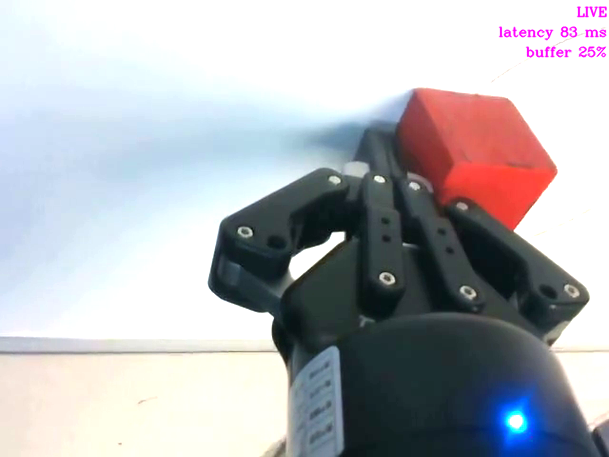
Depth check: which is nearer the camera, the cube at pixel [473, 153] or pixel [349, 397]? pixel [349, 397]
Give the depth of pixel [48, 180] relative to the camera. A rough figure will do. approx. 27 cm
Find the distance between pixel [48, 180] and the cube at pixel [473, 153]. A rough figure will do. approx. 19 cm
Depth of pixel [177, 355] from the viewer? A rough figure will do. approx. 41 cm
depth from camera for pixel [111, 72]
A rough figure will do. approx. 23 cm
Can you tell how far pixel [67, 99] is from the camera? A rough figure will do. approx. 24 cm
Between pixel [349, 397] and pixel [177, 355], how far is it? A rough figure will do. approx. 32 cm
